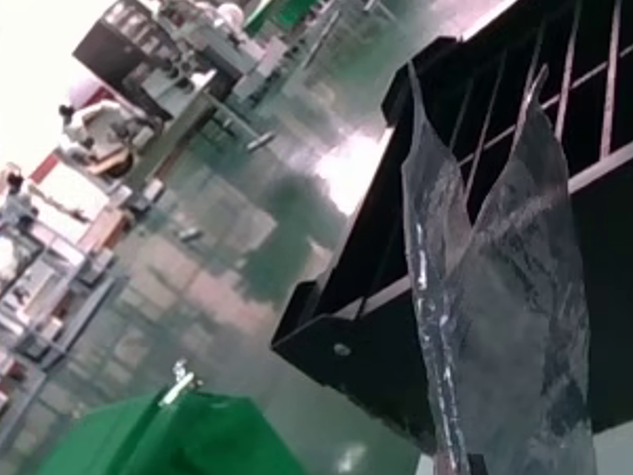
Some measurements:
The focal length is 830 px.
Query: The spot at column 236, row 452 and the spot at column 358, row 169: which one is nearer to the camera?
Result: Between the spot at column 358, row 169 and the spot at column 236, row 452, the nearer to the camera turns out to be the spot at column 236, row 452.
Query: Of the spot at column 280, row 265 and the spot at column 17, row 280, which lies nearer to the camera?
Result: Measured from the camera, the closer of the spot at column 280, row 265 and the spot at column 17, row 280 is the spot at column 280, row 265.
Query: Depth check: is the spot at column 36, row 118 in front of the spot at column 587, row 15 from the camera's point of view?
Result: No.
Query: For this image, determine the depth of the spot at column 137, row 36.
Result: In camera coordinates, the spot at column 137, row 36 has a depth of 7.9 m.
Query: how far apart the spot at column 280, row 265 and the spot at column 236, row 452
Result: The distance separating the spot at column 280, row 265 and the spot at column 236, row 452 is roughly 2.9 m.
